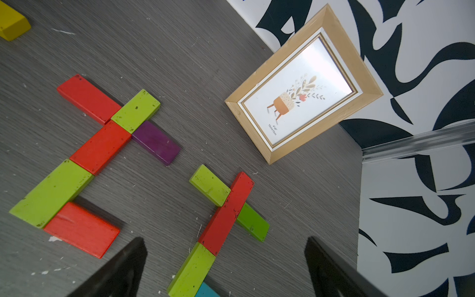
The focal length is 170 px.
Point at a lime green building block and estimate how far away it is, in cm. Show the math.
Location: (139, 109)
Endpoints: (120, 126), (153, 97)
Size in the image = sqrt((153 - 120)^2 + (126 - 97)^2) = 44 px
Real size: about 5.7 cm
Depth = focal length * real size / size in the image = 170 * 5.7 / 44 = 22.0 cm
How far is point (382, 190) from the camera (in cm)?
47.6
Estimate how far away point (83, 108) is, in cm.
19.9
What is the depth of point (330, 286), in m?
0.077
